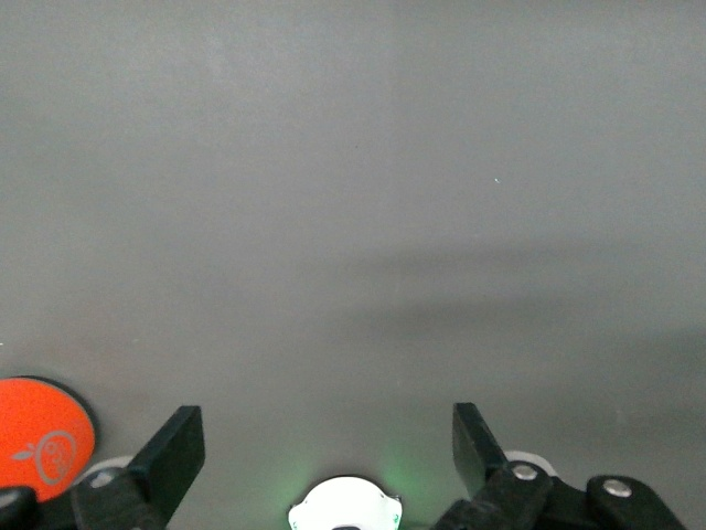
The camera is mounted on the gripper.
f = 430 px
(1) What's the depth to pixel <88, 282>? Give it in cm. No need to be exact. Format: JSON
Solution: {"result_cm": 58}
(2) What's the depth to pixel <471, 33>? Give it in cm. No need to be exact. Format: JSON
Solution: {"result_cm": 52}
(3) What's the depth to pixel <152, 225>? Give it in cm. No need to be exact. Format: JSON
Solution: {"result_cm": 56}
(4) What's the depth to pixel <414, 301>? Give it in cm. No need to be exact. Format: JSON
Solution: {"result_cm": 61}
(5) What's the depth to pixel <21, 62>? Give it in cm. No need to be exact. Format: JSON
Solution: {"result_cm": 50}
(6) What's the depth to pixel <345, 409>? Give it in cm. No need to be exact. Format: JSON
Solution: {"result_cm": 66}
